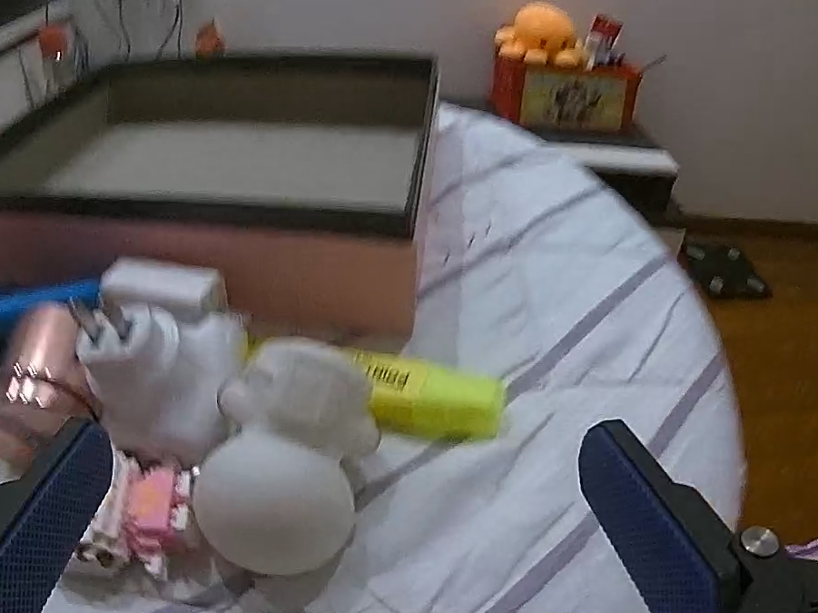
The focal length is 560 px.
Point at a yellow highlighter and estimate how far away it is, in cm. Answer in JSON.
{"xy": [425, 400], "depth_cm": 19.0}
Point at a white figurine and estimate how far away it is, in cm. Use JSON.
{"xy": [273, 494], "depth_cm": 14.1}
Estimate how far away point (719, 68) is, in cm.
123.7
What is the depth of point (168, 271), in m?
0.223
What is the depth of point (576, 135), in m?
1.162
